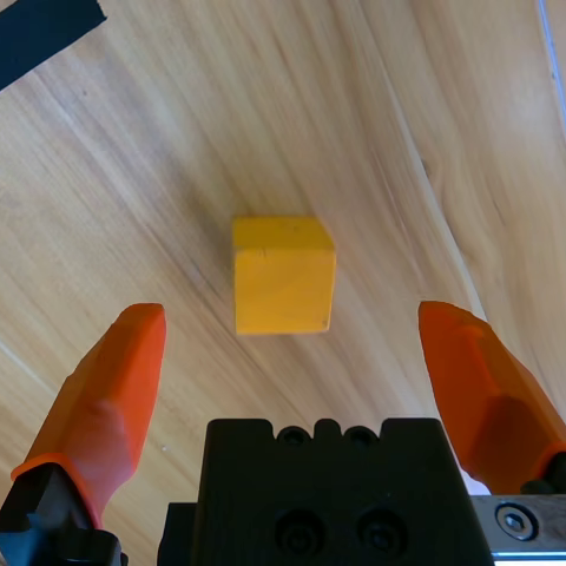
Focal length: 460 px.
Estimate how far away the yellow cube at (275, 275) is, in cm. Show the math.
Actual size ≈ 3.9 cm
Opposite edges: (235, 275), (334, 275)
Size in pixels = 334 - 235 = 99 px
Distance from the camera = focal length · actual size / size in pixels = 460 · 3.9 / 99 = 18.1 cm
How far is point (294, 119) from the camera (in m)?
0.20
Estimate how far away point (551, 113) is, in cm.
20.8
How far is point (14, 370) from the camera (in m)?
0.23
